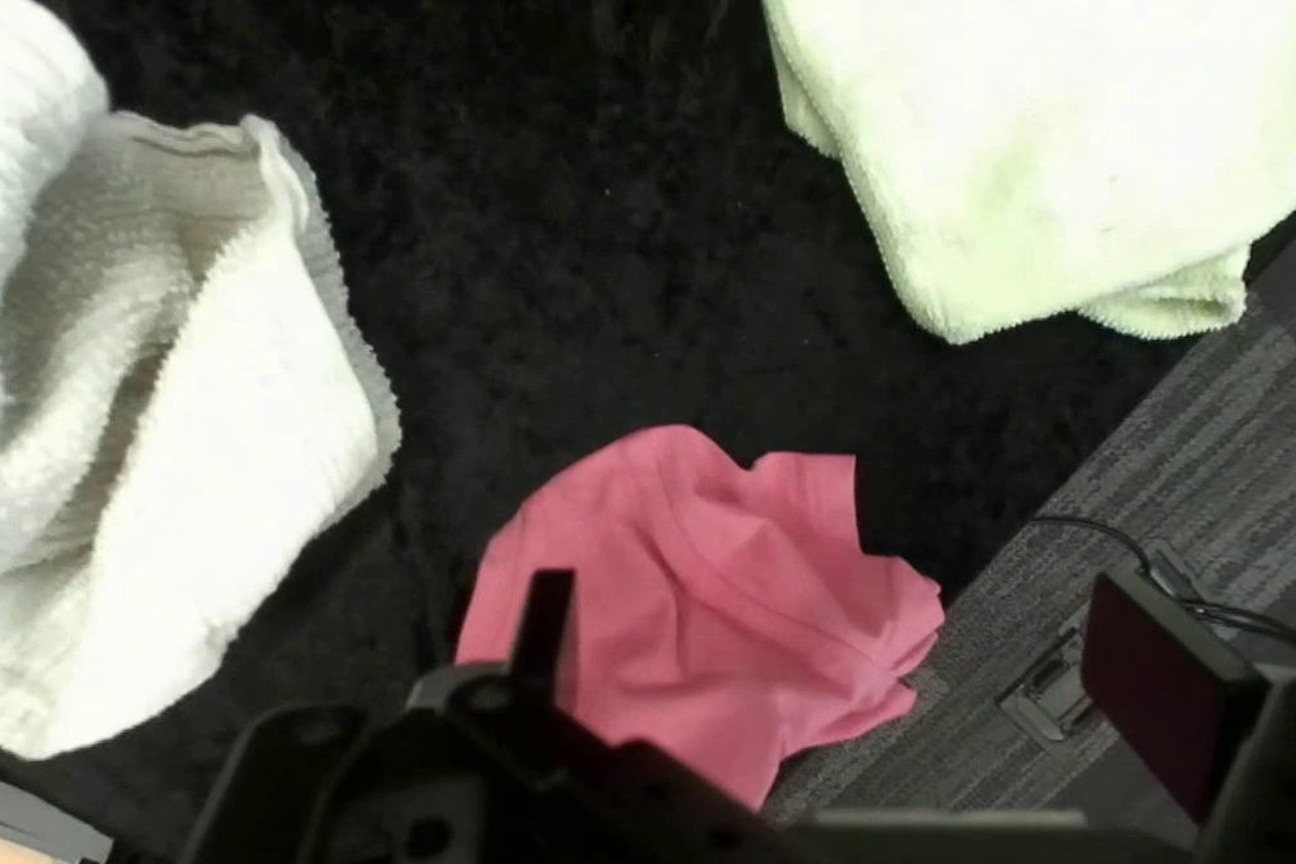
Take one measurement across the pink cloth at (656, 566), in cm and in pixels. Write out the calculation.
True span ≈ 13.2 cm
Edge pixels: (522, 506), (899, 676)
Span in pixels = √((899 − 522)² + (676 − 506)²) = 414 px
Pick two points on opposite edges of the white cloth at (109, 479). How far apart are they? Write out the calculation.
True span ≈ 16.5 cm
Edge pixels: (109, 113), (109, 736)
Span in pixels = 736 − 113 = 623 px
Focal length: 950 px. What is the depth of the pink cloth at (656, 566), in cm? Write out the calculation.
Depth = focal length × true span / span in pixels = 950 × 13.2 / 414 = 30.3 cm
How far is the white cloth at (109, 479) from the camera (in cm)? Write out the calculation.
Depth = focal length × true span / span in pixels = 950 × 16.5 / 623 = 25.2 cm
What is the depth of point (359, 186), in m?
0.286
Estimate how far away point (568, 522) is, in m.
0.305
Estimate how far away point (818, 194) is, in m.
0.299
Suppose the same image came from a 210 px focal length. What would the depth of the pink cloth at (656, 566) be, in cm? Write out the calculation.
Depth = focal length × true span / span in pixels = 210 × 13.2 / 414 = 6.7 cm
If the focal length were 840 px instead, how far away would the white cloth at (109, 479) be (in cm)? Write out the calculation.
Depth = focal length × true span / span in pixels = 840 × 16.5 / 623 = 22.2 cm
